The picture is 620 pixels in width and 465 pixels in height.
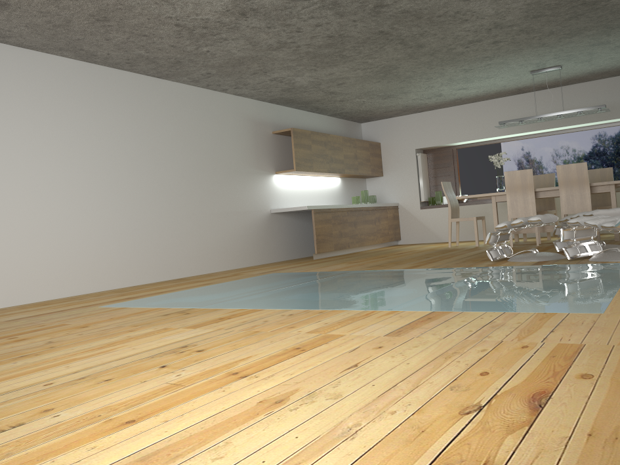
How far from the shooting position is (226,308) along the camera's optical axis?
156 inches

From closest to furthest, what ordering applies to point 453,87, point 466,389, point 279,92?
point 466,389
point 279,92
point 453,87

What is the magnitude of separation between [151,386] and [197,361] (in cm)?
35

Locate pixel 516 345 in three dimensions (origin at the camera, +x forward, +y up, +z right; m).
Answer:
(2.24, -0.43, 0.79)

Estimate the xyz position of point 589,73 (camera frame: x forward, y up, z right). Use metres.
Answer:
(8.77, 2.40, 4.22)

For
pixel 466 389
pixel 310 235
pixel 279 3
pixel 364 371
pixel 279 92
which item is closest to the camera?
pixel 466 389

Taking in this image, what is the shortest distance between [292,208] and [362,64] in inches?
94.9

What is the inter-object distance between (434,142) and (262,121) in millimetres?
3636

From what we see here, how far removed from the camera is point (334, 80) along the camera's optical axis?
25.7ft

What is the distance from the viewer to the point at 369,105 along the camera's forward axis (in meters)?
9.76

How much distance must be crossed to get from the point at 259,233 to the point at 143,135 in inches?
95.6

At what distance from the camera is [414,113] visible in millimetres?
10929

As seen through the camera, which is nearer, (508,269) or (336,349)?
(336,349)

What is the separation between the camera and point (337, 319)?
3153 millimetres

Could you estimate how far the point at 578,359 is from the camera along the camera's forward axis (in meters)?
1.98

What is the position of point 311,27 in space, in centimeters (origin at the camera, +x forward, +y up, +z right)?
(566, 201, 2)

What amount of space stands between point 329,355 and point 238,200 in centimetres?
601

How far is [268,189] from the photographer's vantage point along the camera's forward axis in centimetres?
877

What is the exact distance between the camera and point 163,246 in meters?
6.90

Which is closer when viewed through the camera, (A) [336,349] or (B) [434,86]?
(A) [336,349]

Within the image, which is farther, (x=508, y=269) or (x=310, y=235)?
(x=310, y=235)

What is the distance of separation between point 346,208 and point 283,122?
5.61 feet

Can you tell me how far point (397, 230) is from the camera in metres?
11.1
